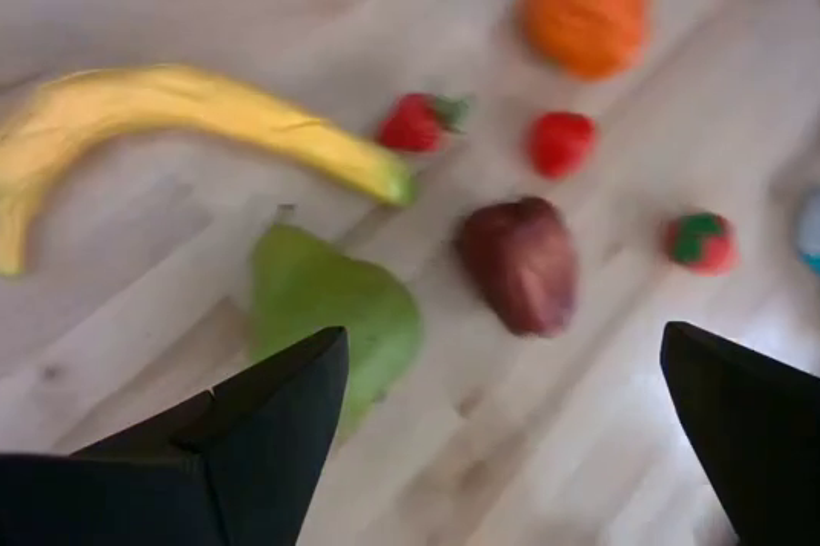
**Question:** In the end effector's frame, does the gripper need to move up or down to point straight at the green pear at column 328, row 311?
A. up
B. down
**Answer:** B

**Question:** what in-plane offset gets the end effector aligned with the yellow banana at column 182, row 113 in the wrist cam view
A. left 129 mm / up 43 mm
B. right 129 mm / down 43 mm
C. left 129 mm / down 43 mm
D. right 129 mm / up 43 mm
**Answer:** A

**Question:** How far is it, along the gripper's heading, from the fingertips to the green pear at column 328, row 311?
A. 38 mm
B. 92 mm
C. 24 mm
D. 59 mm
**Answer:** B

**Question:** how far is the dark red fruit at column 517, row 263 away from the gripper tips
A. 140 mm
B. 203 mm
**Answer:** A

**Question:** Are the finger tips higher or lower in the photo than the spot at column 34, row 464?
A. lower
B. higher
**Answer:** B

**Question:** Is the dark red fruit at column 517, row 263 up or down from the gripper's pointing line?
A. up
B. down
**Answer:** B

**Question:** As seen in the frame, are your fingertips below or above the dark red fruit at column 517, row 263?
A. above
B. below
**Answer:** B

